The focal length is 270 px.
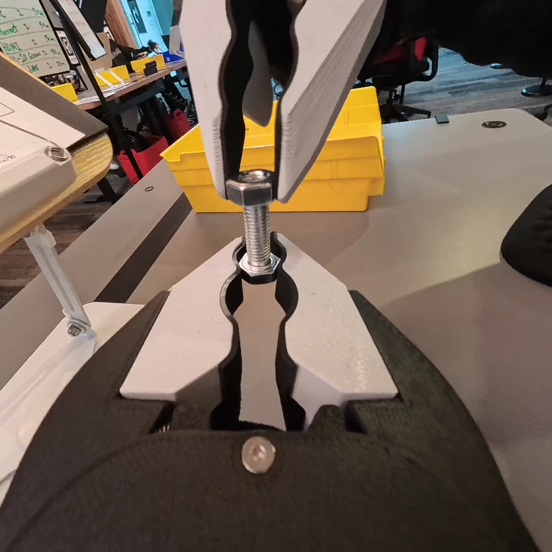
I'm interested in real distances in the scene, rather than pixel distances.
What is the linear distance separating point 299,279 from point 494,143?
20.80 inches

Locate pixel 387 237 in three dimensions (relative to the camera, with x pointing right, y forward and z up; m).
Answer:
(0.130, 0.326, 0.046)

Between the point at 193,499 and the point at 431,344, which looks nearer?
the point at 193,499

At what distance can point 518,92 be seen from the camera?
2523 mm

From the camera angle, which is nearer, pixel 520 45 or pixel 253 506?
pixel 253 506

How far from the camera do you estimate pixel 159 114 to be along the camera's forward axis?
9.391 ft

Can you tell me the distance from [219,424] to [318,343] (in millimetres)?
166

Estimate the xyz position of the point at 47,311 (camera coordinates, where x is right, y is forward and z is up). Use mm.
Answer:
(-283, 321, -44)

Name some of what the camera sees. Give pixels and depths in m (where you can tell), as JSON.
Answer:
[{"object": "steel bolt", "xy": [256, 233], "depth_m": 0.098}, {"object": "yellow bin", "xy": [322, 166]}, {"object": "steel nut", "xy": [249, 189], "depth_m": 0.085}]

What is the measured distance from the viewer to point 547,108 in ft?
6.752

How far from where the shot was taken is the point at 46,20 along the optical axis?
0.832 metres

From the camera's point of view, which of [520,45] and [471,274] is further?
[471,274]

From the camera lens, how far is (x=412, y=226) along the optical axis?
33.4 cm

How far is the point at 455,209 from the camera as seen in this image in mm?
343

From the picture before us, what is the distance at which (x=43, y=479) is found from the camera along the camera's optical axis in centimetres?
4.8

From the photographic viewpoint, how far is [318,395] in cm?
6.8
